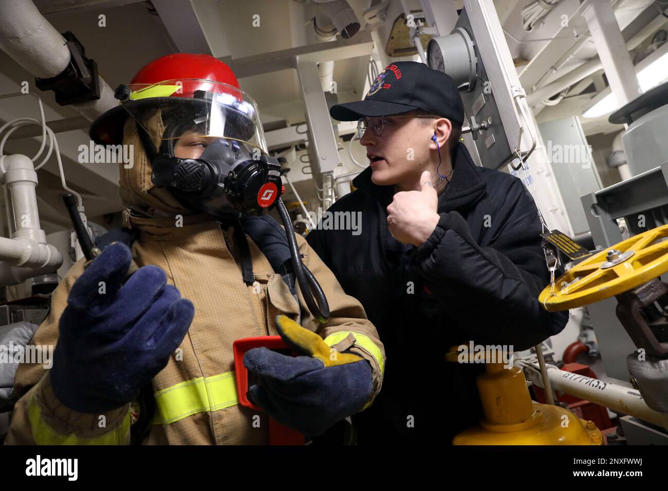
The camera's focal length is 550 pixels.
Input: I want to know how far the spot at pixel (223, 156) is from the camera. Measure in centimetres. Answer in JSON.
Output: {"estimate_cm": 91.4}
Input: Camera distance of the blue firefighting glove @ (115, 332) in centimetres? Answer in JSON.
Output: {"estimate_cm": 65.2}
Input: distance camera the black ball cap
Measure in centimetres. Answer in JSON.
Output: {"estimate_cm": 111.5}
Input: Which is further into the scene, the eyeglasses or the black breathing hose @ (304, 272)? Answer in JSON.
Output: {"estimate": "eyeglasses"}
